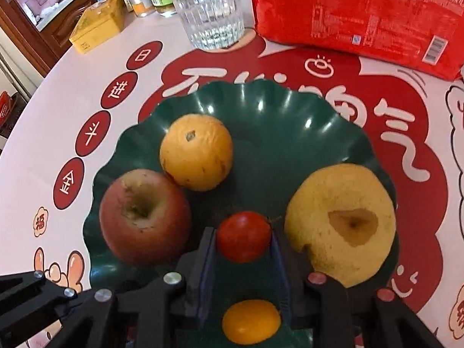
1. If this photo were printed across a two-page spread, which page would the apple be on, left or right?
left
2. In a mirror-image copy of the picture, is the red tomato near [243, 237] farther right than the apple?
no
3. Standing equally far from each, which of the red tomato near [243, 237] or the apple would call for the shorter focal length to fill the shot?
the apple
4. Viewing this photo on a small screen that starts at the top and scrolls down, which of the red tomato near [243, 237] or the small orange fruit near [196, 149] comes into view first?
the small orange fruit
